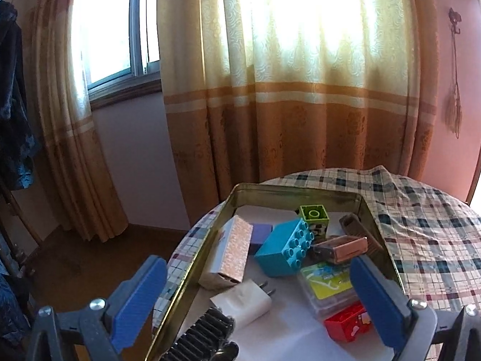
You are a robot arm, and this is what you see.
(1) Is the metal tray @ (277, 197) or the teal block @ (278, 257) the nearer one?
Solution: The teal block is closest.
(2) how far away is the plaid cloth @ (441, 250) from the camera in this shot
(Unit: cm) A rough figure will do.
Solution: Estimated at 24 centimeters.
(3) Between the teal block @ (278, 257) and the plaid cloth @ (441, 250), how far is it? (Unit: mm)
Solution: Somewhere around 260 millimeters.
